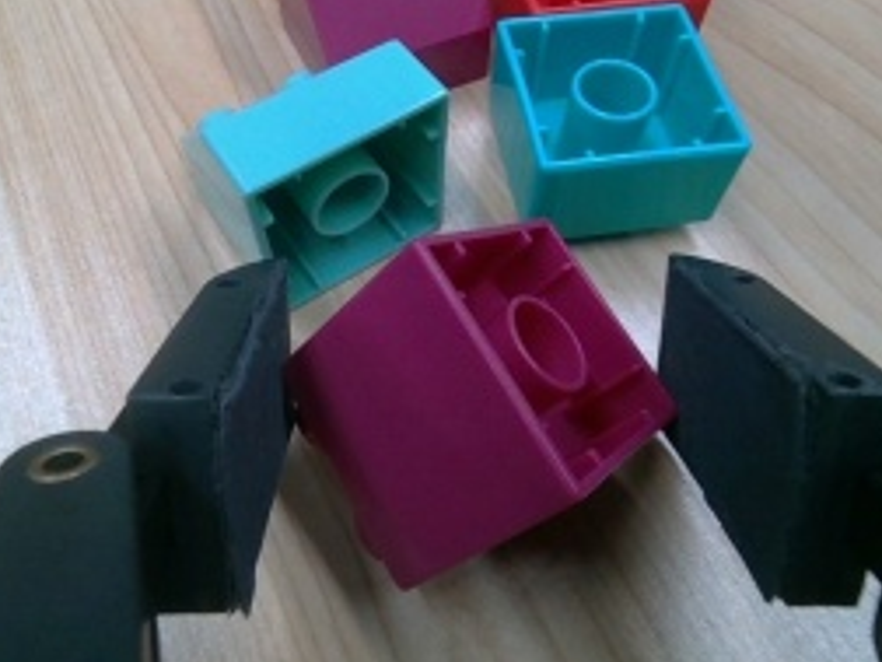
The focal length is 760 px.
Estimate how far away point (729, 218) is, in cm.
13.1
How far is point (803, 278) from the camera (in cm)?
12.5
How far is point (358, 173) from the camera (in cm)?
10.8
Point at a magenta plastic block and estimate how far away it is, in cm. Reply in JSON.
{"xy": [481, 397], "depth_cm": 6.9}
